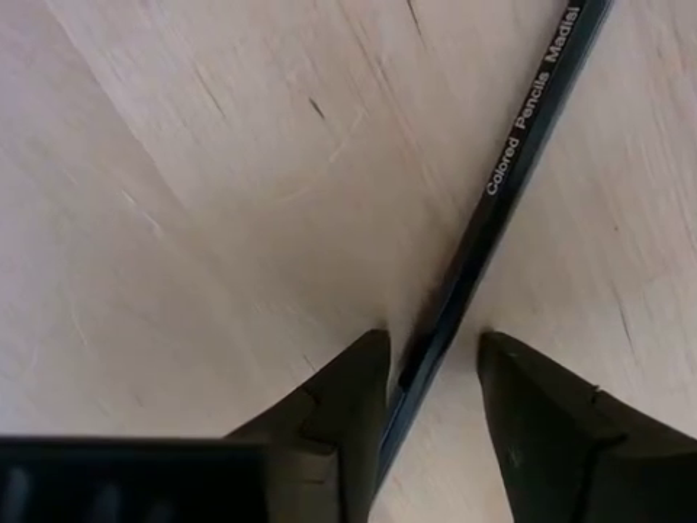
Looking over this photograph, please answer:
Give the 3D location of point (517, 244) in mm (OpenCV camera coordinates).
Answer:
(31, -3, 82)

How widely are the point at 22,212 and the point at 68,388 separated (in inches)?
1.37

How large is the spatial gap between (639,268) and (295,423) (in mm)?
67

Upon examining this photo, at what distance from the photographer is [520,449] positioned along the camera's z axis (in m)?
0.078

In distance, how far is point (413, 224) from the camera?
0.082 metres

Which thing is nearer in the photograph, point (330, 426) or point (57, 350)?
point (330, 426)

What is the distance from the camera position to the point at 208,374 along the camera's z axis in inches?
3.69

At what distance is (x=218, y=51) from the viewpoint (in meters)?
0.075

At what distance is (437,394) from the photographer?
91mm

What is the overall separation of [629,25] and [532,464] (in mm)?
72

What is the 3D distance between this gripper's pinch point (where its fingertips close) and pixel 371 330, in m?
0.026

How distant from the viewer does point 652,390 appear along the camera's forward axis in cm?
9.0

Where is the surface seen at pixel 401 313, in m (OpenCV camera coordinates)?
(0.010, 0.010, 0.088)

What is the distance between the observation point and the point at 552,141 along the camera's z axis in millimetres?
76

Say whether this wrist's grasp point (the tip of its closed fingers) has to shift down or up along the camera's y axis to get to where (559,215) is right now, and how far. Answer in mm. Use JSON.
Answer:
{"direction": "up", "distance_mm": 28}

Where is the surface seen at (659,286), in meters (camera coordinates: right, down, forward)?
(0.059, 0.005, 0.083)

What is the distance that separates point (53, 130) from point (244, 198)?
0.032 metres

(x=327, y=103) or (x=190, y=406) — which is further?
(x=190, y=406)

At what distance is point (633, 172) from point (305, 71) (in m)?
0.058

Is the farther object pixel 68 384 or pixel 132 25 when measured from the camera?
pixel 68 384

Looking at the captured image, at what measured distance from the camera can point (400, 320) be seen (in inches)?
3.47

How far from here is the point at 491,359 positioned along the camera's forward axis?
3.40 inches

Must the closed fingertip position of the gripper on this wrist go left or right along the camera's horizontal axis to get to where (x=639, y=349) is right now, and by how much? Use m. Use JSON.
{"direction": "right", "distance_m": 0.037}

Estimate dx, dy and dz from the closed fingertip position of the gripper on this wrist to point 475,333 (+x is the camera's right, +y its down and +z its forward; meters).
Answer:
(0.004, -0.006, -0.019)

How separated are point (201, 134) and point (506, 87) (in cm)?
5.0
